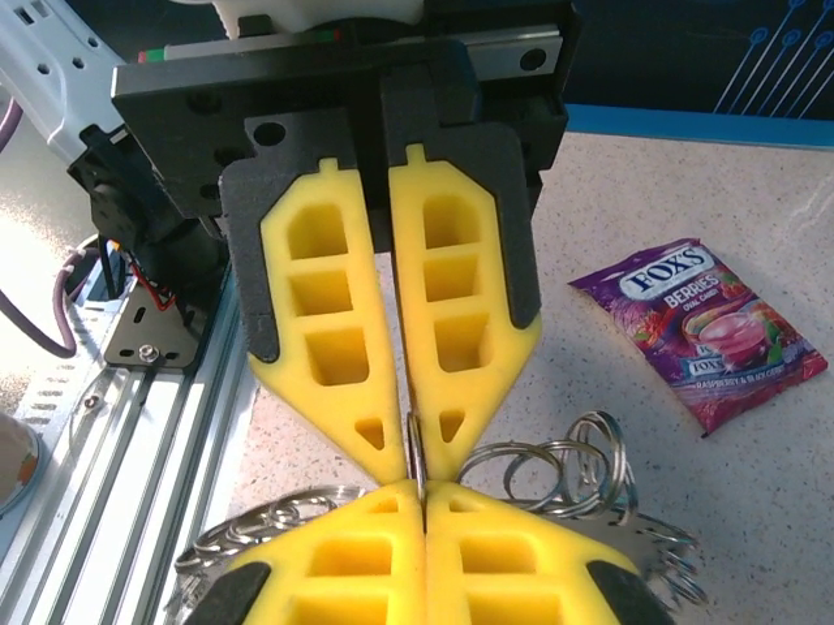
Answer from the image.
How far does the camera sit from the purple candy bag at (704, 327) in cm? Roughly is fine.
40 cm.

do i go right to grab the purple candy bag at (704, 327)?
Yes.

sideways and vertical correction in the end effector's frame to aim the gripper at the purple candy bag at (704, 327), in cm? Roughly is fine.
Right 22 cm, down 11 cm.

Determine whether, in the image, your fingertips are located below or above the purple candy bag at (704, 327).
Below.

